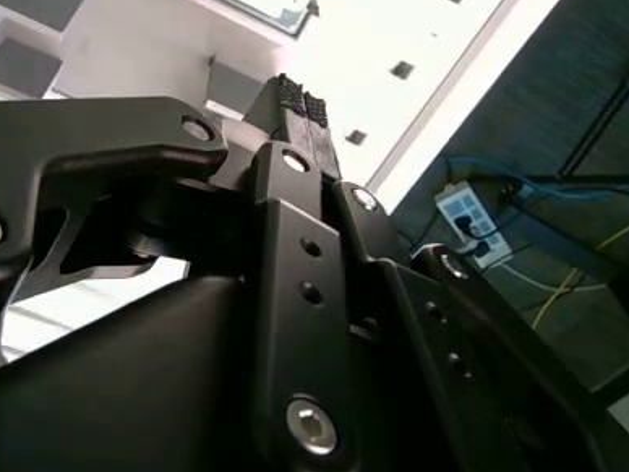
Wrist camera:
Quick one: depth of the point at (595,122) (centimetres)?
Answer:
126.0
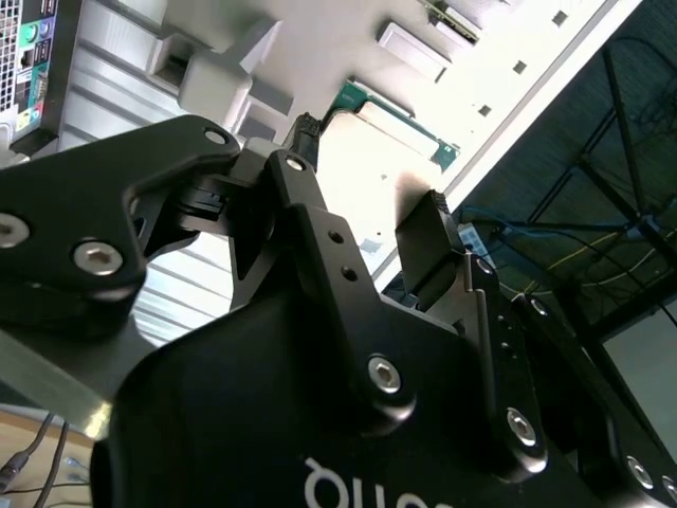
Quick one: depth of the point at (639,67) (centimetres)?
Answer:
107.8
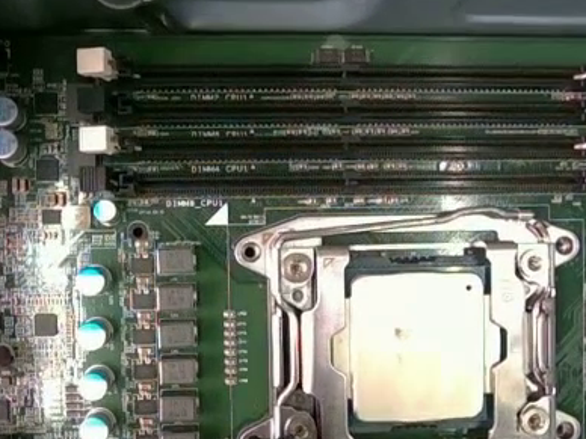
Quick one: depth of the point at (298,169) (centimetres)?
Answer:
17.8
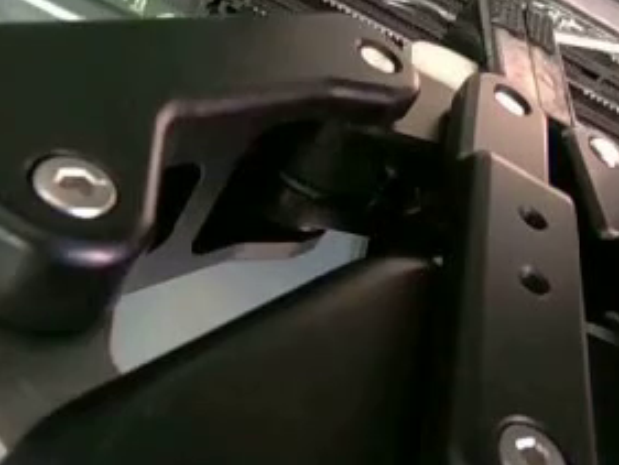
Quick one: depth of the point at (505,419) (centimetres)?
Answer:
7.0
